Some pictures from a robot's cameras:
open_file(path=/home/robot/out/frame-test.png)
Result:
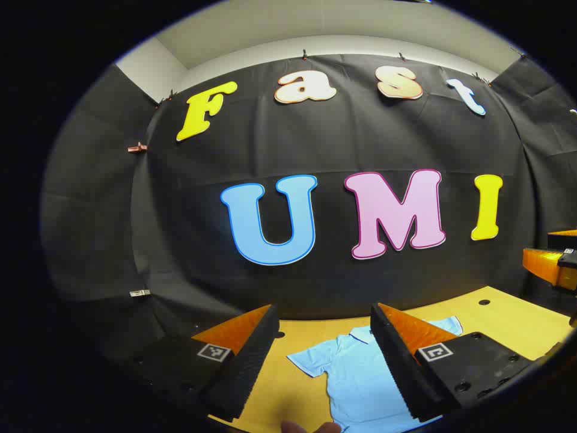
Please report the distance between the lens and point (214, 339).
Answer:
Point (214, 339) lies at roughly 8.4 centimetres from the camera.
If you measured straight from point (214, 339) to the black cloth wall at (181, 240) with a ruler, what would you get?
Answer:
distance from point (214, 339) to the black cloth wall at (181, 240) is roughly 67.8 centimetres
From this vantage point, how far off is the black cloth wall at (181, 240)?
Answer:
In camera coordinates, the black cloth wall at (181, 240) has a depth of 65.3 centimetres.
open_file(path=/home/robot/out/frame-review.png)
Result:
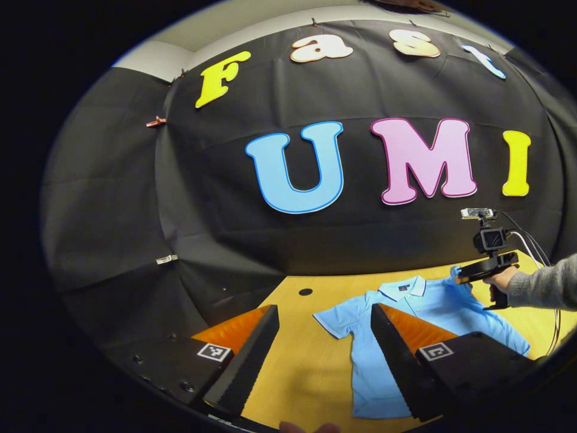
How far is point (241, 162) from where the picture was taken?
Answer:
The camera sees point (241, 162) at a depth of 62.1 centimetres.
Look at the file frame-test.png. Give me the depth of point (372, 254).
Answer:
Looking through the camera, point (372, 254) is about 55.7 centimetres away.
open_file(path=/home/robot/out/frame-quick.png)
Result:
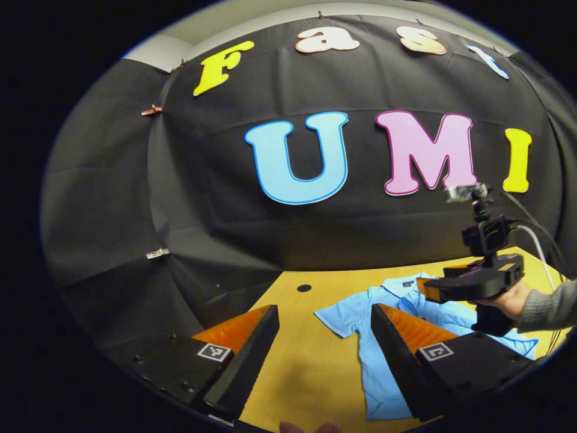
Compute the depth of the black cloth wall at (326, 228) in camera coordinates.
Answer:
From the viewpoint of this photo, the black cloth wall at (326, 228) is 62.1 centimetres away.
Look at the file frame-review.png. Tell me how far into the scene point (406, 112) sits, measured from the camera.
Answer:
Point (406, 112) has a depth from the camera of 42.8 centimetres.
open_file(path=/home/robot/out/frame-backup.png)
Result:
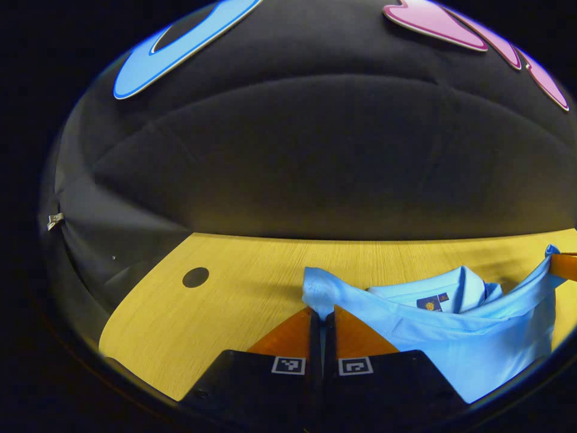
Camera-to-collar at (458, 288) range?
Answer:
The z-distance from the camera to the collar at (458, 288) is 15.0 centimetres.
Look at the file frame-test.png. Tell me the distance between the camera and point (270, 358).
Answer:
The distance between the lens and point (270, 358) is 44.9 centimetres.
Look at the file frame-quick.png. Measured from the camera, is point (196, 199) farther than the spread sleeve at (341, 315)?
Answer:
Yes.
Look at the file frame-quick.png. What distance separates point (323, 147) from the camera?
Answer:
From where the picture was taken, point (323, 147) is about 51.1 centimetres away.
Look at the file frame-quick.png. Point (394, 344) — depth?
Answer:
Measured from the camera, point (394, 344) is 7.1 centimetres away.
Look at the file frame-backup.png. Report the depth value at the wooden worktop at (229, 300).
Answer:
Seen from the camera, the wooden worktop at (229, 300) lies at a depth of 22.3 centimetres.
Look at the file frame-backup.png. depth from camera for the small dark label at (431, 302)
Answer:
The range from the camera to the small dark label at (431, 302) is 15.5 centimetres.
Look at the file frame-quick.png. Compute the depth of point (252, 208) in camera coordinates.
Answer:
Point (252, 208) appears at a camera distance of 64.5 centimetres.
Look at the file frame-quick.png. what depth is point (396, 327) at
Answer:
The camera depth at point (396, 327) is 8.7 centimetres.
